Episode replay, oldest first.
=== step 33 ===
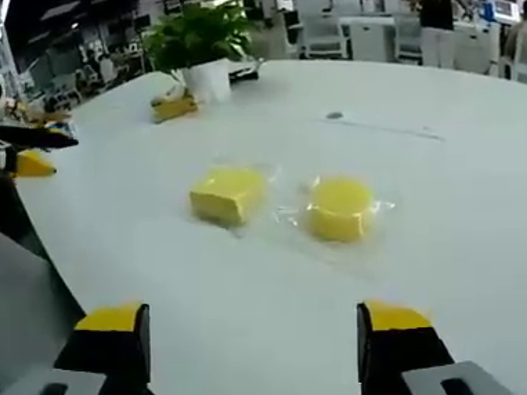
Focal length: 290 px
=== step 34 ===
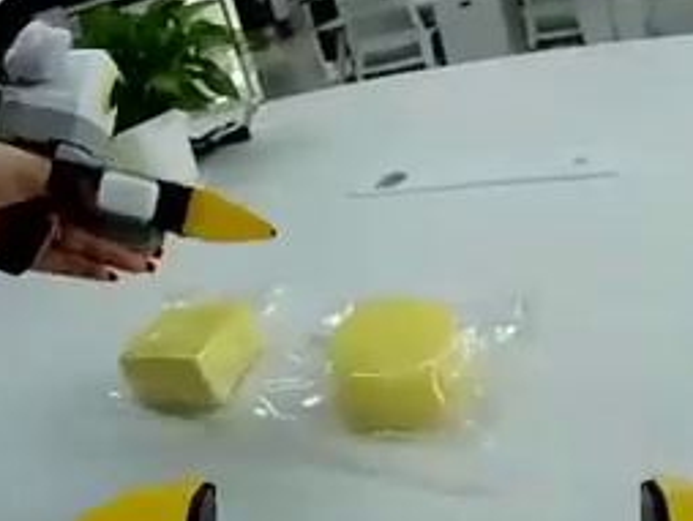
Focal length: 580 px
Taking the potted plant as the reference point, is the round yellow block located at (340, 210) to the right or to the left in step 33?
right
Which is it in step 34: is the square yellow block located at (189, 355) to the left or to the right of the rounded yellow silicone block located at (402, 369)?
left
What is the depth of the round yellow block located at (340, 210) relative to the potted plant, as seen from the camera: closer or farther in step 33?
closer
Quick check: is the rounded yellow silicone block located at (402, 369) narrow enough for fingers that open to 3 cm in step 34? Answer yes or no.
No.
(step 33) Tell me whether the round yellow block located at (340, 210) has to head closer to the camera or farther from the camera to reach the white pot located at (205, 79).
farther
